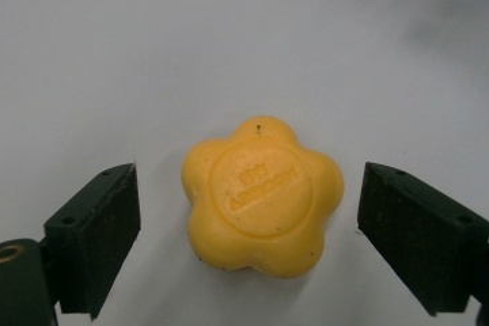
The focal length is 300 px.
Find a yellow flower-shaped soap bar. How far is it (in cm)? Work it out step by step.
Pixel: (264, 184)
Edges: (184, 183), (336, 206)
Apparent size = sqrt((336 - 184)^2 + (206 - 183)^2) = 154 px
True size: about 5.9 cm
Distance = focal length * true size / apparent size = 300 * 5.9 / 154 = 11.5 cm
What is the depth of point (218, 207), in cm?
10.5
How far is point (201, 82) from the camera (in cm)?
16.8
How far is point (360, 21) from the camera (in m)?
0.178
